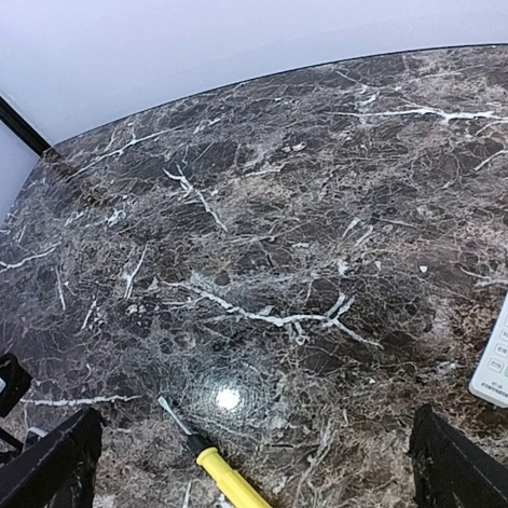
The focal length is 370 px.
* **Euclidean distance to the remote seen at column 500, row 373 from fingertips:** 0.19 m
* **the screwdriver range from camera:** 0.23 m
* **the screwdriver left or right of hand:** left
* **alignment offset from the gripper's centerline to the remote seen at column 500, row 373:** right by 0.16 m, down by 0.07 m
